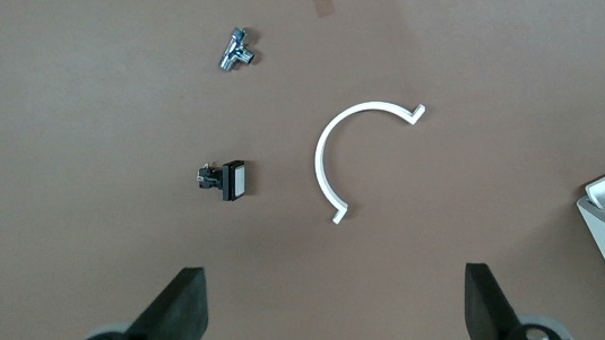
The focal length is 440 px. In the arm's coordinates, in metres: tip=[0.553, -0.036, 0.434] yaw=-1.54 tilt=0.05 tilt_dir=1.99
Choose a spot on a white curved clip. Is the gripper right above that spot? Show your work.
White curved clip: at (411, 115)
Spot straight below the gripper: (373, 120)
Offset right in the picture ≈ 0.051 m
Offset up in the picture ≈ 0.005 m
Picture right, in the arm's axes = (cos(yaw), sin(yaw)) = (cos(-1.54), sin(-1.54)) = (0.031, -1.000)
Picture up, in the arm's axes = (-sin(yaw), cos(yaw)) = (1.000, 0.031)
Move = offset right × picture right + offset up × picture up = 0.051 × (0.031, -1.000) + 0.005 × (1.000, 0.031) = (0.007, -0.051) m
New position = tip + move = (0.553, -0.036) + (0.007, -0.051) = (0.560, -0.087) m
Length of the move = √(0.007² + (-0.051)²) = 0.051 m
Lined up (within 0.02 m)? 0.051 ≥ 0.02, so no
